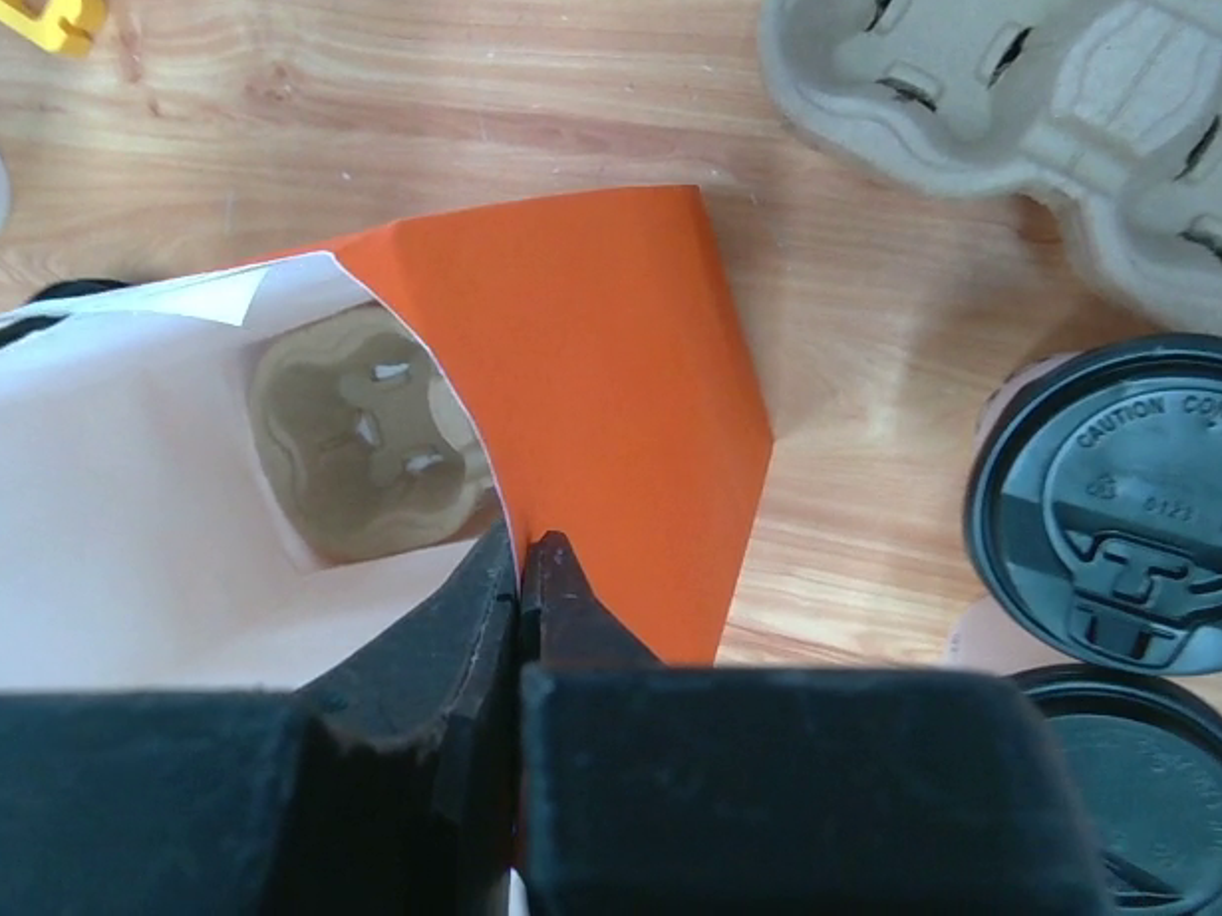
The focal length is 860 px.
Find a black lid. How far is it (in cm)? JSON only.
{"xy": [1163, 513], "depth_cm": 21.4}
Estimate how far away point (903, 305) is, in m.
0.333
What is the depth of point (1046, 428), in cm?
21.7
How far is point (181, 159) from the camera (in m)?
0.429
